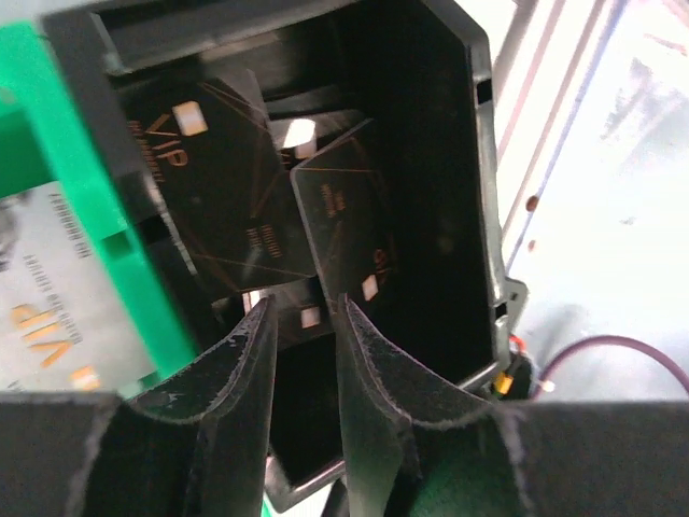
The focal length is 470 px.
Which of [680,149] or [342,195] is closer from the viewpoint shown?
[342,195]

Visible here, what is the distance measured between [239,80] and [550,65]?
0.635ft

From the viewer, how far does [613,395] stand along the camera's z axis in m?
0.448

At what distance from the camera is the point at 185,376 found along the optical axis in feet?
0.276

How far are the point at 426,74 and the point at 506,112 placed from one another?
0.399 ft

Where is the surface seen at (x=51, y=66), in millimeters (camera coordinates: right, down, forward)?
(-78, -51, 118)

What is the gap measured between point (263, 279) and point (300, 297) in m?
0.023

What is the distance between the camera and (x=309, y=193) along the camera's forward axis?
0.611 ft

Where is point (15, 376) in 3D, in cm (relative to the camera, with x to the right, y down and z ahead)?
(-11.9, 4.3, 15.8)

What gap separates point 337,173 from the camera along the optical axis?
0.195m

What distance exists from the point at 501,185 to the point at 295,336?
15.6 cm

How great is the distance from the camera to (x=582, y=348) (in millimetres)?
383

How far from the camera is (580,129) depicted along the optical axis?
301mm

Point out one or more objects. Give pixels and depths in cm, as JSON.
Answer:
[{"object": "black bin", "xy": [453, 162], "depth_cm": 17.2}]

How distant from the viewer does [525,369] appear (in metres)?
0.357

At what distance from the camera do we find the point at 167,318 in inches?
4.87

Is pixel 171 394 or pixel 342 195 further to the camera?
pixel 342 195

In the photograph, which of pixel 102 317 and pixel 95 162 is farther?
pixel 102 317
